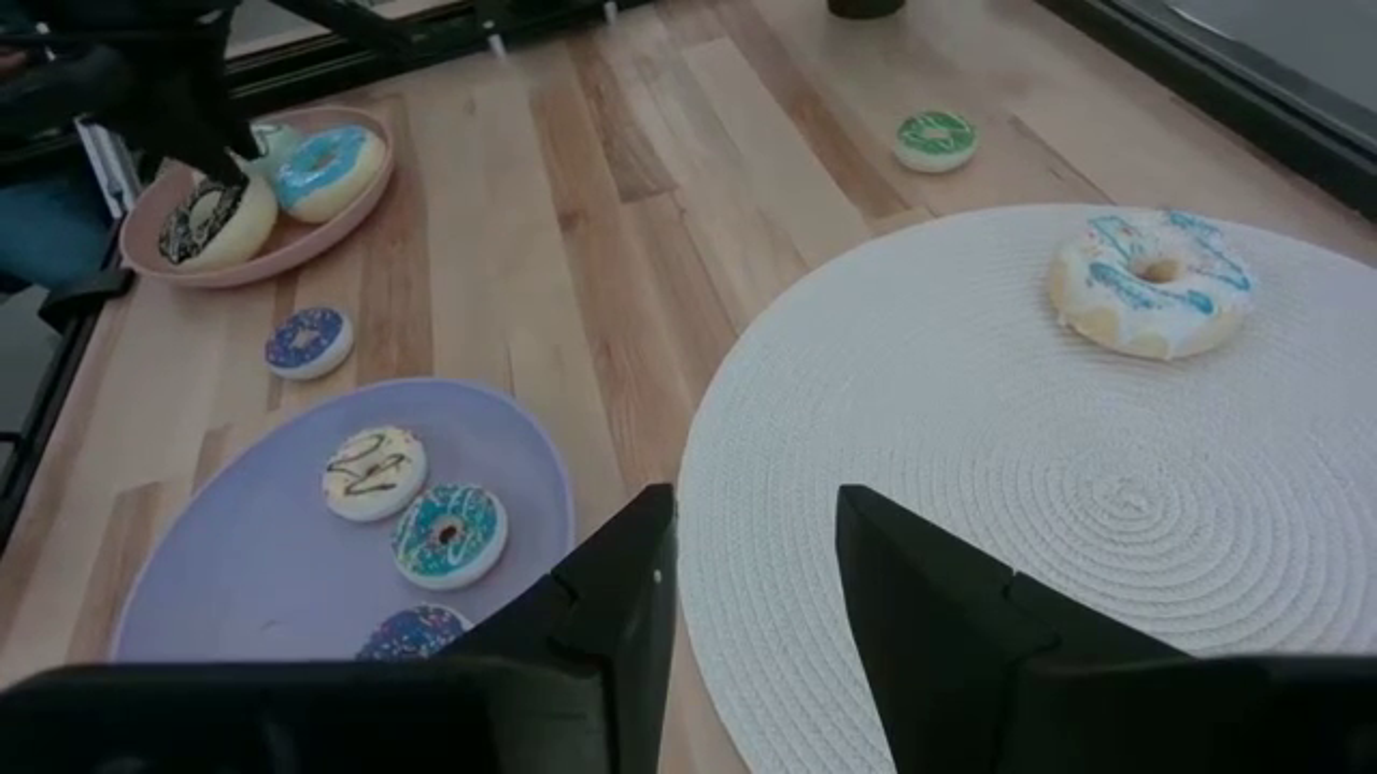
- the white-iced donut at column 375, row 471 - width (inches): 1.9
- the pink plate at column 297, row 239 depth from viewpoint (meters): 0.485
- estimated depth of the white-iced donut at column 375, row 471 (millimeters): 325
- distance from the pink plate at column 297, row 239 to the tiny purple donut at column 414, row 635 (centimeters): 33.6
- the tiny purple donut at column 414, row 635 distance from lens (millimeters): 274
